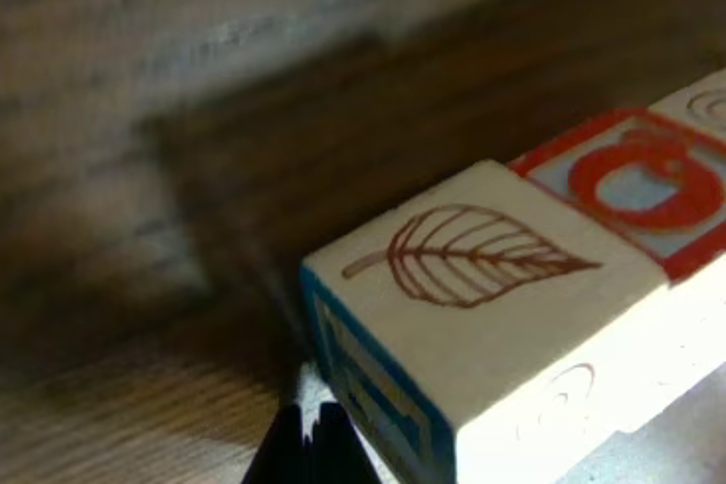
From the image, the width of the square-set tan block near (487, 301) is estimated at 4 centimeters.
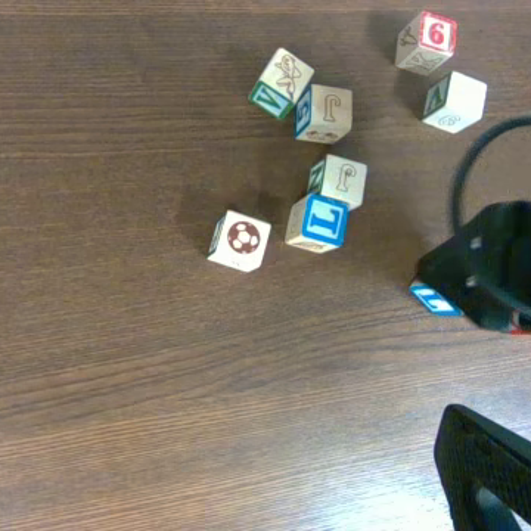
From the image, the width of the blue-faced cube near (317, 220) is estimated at 4 centimeters.
